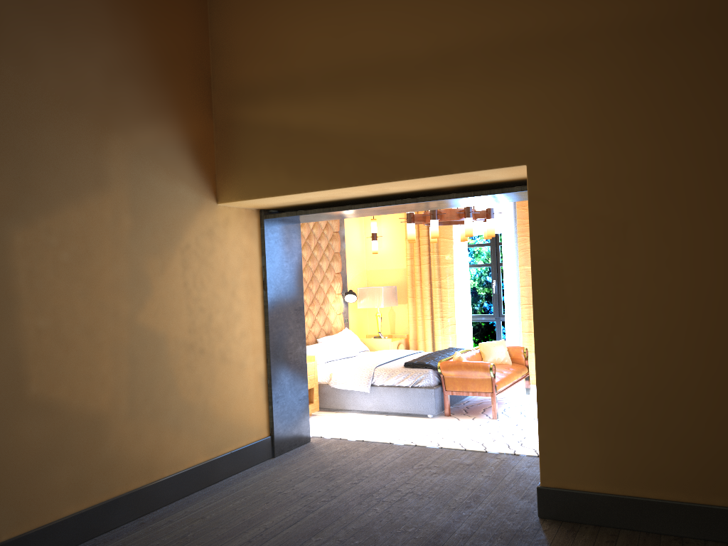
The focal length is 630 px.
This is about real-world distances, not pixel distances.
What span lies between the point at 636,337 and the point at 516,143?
1376 mm

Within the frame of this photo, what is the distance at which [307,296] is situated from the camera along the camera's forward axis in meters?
8.22

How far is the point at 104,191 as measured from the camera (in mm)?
4119

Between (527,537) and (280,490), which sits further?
(280,490)

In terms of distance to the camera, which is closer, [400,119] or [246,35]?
[400,119]

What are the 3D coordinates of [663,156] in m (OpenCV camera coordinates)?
(1.69, -0.74, 3.56)

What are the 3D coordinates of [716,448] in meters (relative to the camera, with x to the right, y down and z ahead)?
(1.95, 0.89, 3.48)

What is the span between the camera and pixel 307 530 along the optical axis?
3.90 metres

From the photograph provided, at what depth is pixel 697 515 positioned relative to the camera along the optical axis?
3510mm

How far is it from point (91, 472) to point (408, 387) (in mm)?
3692

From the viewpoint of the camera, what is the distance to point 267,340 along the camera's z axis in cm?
557

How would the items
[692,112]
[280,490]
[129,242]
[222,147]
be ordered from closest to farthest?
[692,112]
[129,242]
[280,490]
[222,147]

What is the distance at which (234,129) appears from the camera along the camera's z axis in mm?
4981

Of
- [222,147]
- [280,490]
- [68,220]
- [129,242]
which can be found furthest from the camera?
[222,147]

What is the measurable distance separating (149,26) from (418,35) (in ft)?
6.33

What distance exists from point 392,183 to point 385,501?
2206 millimetres

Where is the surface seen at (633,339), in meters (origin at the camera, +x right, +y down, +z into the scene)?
(1.57, 0.31, 3.66)

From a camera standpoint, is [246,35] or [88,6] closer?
[88,6]

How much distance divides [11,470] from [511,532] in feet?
9.42

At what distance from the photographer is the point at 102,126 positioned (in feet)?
13.5

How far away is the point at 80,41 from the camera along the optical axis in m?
4.00

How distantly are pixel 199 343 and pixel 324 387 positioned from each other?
2.78 m

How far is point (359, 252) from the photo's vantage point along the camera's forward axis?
9728 mm
